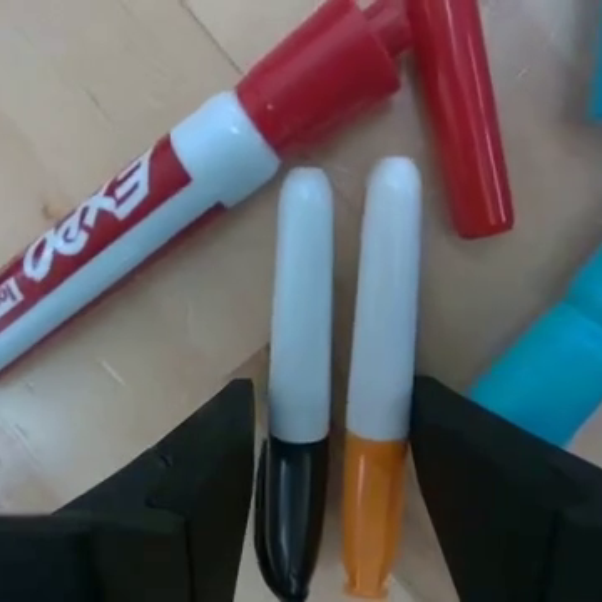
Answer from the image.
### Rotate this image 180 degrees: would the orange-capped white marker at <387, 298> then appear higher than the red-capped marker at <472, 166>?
yes

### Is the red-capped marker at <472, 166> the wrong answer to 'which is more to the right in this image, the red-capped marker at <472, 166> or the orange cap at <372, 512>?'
no

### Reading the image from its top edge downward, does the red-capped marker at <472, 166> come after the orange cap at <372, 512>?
no

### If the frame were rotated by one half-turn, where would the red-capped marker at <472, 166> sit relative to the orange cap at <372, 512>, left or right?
left

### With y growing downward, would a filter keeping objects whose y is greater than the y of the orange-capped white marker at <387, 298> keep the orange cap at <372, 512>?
yes

